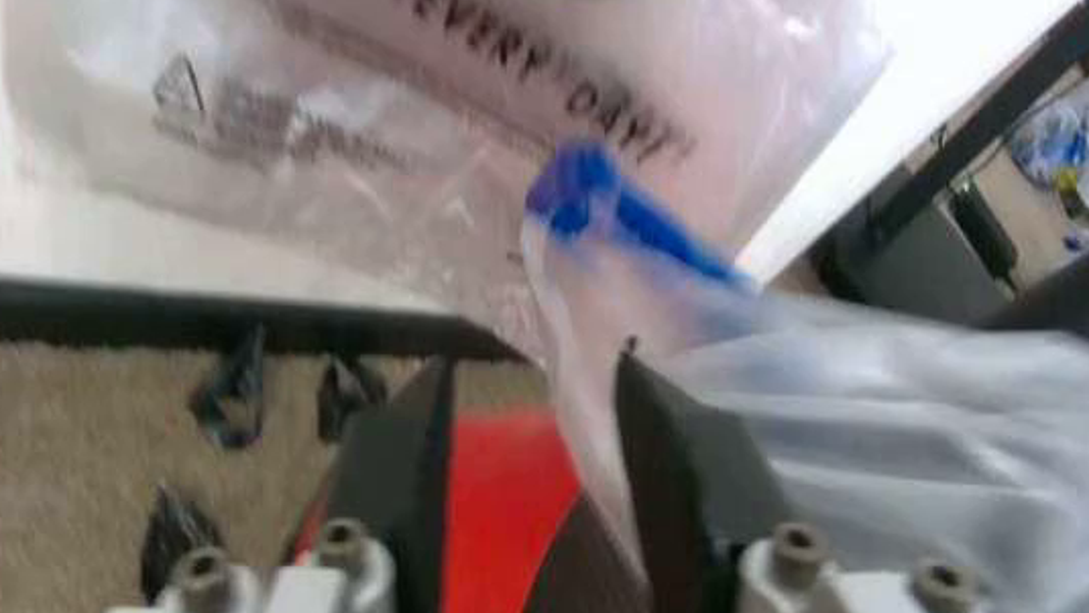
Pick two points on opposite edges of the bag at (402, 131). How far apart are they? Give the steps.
Real size ~ 35.7 cm
Opposite edges: (21, 131), (833, 131)
Size in pixels = 833 - 21 = 812 px
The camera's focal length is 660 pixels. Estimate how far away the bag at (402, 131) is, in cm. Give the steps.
Distance from the camera = focal length * real size / size in pixels = 660 * 35.7 / 812 = 29.0 cm
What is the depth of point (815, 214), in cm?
62.4
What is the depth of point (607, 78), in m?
0.313
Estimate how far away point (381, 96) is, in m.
0.301
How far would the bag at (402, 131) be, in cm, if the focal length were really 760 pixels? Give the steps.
Distance from the camera = focal length * real size / size in pixels = 760 * 35.7 / 812 = 33.4 cm
